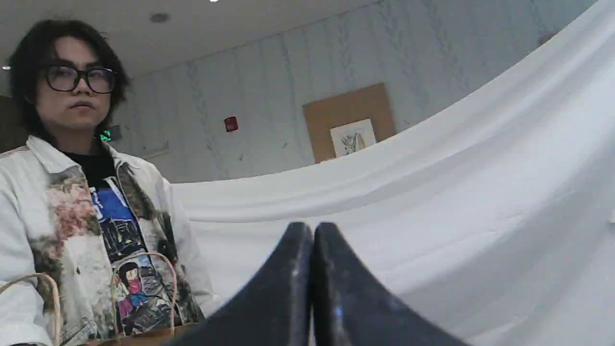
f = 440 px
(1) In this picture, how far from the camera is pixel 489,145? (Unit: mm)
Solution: Roughly 1402 mm.
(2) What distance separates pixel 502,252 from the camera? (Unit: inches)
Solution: 51.5 in from the camera.
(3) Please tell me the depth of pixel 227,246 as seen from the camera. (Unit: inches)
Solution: Close to 56.5 in.
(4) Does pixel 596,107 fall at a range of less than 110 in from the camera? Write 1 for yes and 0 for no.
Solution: 1
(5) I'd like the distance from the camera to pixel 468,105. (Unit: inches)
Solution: Depth: 54.0 in.
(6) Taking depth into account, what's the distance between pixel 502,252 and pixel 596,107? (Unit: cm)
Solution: Best guess: 52.6 cm.
